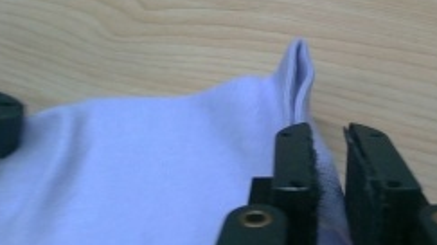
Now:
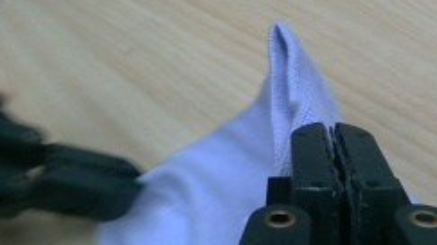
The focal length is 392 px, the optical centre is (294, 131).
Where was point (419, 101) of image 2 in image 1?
out of view
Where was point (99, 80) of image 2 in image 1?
out of view
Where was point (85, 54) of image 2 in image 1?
out of view
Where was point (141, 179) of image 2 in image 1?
moved
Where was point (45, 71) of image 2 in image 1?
out of view
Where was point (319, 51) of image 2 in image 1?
out of view
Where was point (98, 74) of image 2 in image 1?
out of view
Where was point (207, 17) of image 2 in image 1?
out of view
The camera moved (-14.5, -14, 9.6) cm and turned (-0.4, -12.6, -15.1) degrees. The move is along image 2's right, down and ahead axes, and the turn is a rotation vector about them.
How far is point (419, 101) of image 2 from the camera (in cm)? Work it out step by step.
In image 1: out of view, so can't triangulate
Depth by eye ≈ 20.7 cm
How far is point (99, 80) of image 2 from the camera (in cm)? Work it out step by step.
In image 1: out of view, so can't triangulate
Depth by eye ≈ 24.9 cm
